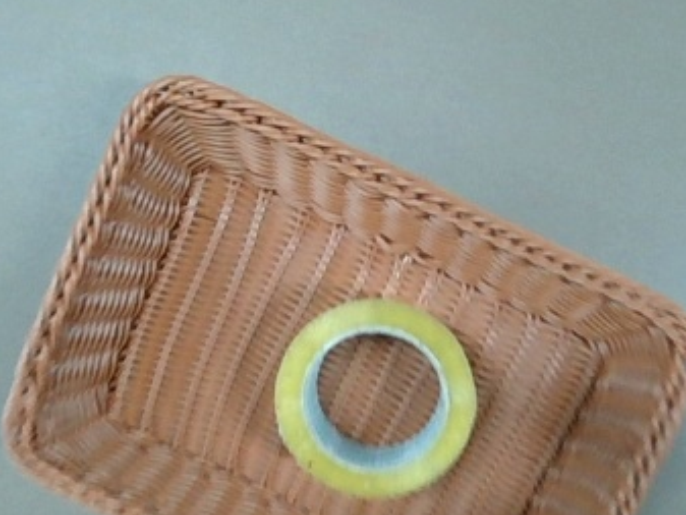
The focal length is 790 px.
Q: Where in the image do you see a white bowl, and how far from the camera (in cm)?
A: Not found.
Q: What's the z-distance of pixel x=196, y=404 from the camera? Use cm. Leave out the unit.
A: 49.2
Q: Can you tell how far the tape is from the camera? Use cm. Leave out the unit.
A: 43.9
